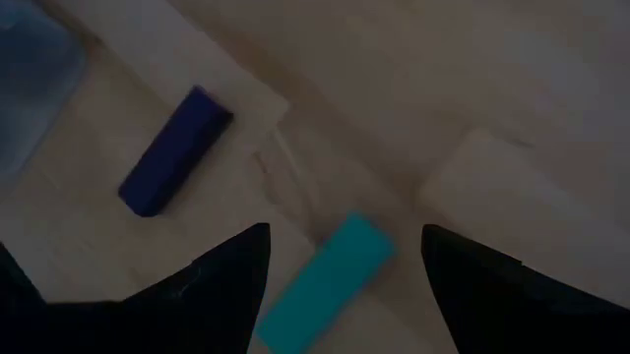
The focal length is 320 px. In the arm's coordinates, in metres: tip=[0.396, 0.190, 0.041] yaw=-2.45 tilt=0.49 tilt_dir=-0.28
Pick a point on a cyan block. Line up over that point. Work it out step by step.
Cyan block: pixel (331, 275)
Going straight down, the gripper lands at: (364, 223)
Gap right in the image: about -0.015 m
Gap up in the image: about -0.025 m
Image right, in the arm's axes = (cos(yaw), sin(yaw)) = (cos(-2.45), sin(-2.45)) = (-0.770, -0.638)
Image up, in the arm's axes = (-sin(yaw), cos(yaw)) = (0.638, -0.770)
Move = gap right * image right + gap up * image up = -0.015 * (-0.770, -0.638) + (-0.025) * (0.638, -0.770) = (-0.004, 0.029) m
Goal = tip + move = (0.396, 0.190) + (-0.004, 0.029) = (0.392, 0.219) m
Distance to move = sqrt((-0.004)^2 + 0.029^2) = 0.029 m
Already lined up (within 0.02 m)? 0.029 >= 0.02, so no
